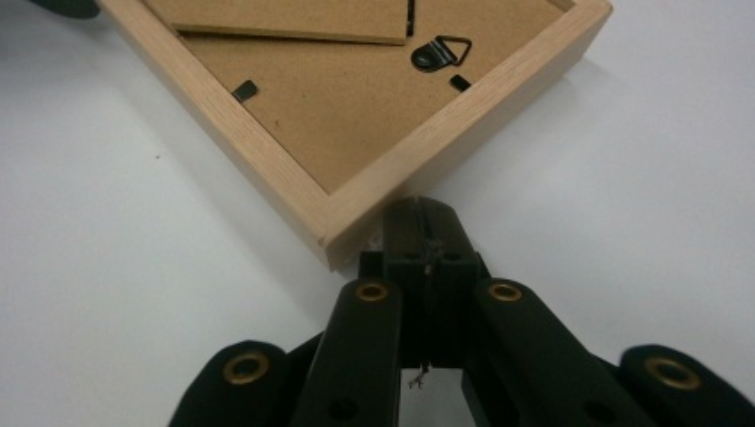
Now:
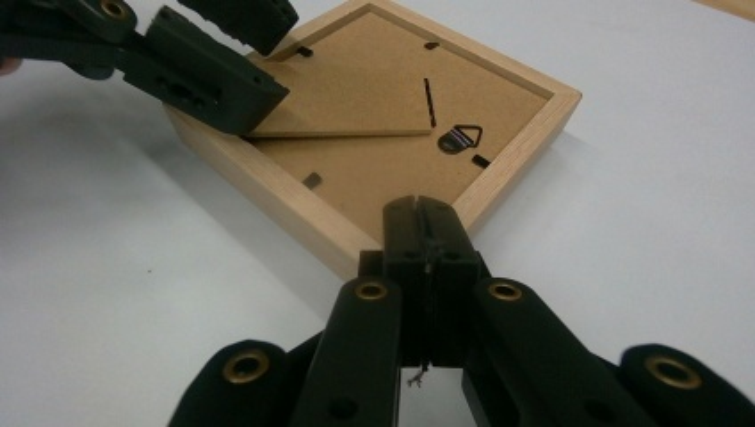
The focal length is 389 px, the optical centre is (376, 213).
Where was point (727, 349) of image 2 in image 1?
out of view
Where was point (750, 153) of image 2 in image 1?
out of view
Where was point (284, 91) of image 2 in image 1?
moved
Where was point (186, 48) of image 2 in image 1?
moved
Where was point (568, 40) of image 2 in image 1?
out of view
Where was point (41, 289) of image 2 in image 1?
[44, 177]
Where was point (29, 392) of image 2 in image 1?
[49, 276]
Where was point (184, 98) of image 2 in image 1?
moved
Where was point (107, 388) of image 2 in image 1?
[128, 274]
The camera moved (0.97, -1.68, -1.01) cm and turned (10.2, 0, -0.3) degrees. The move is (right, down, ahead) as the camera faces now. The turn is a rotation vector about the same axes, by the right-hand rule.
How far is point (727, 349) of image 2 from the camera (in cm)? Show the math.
In image 1: out of view, so can't triangulate
Estimated depth ≈ 13.2 cm
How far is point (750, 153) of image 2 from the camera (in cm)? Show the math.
In image 1: out of view, so can't triangulate
Estimated depth ≈ 18.7 cm
